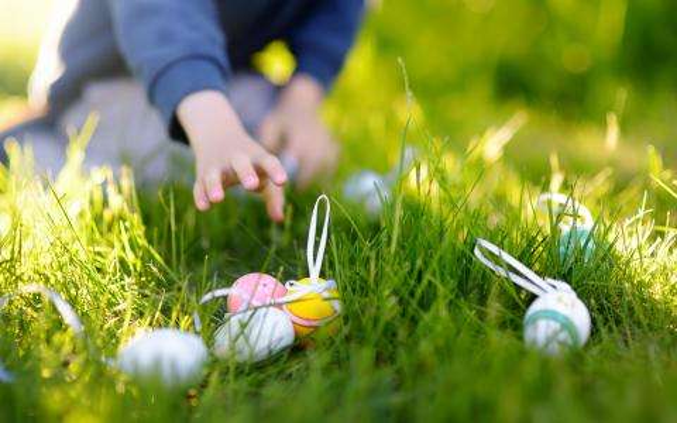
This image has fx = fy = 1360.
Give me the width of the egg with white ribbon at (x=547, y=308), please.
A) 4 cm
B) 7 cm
A
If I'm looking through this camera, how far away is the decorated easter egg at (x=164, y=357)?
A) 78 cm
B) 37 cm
A
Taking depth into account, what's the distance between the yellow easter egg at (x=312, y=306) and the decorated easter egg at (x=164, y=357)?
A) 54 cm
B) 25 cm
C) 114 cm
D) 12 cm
D
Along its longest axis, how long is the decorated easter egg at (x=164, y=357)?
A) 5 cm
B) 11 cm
A
